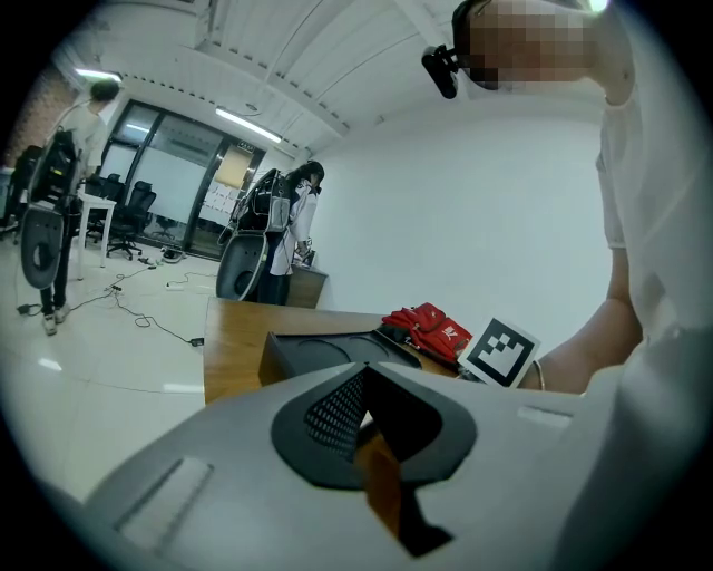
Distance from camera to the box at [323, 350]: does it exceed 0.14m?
yes

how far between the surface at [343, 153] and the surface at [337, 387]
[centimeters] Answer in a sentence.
A string stretched from the surface at [343, 153] to the surface at [337, 387] would measure 267.1cm.

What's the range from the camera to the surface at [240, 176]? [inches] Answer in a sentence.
The camera is separated from the surface at [240, 176] by 102.4in.

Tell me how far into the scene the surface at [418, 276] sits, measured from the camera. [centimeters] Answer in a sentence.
The z-distance from the camera to the surface at [418, 276] is 107.3cm.

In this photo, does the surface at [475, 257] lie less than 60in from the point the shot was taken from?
yes

